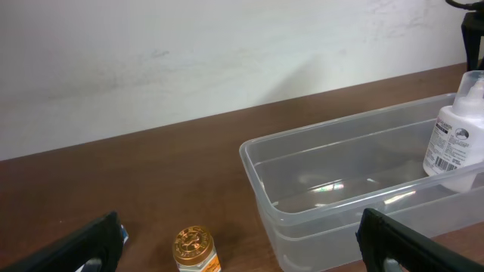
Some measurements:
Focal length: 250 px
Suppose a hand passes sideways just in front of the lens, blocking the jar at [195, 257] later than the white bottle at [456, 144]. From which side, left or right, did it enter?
Right.
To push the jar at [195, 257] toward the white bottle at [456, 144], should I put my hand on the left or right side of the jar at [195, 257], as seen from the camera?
Left.
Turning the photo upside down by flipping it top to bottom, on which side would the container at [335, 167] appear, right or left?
Right.
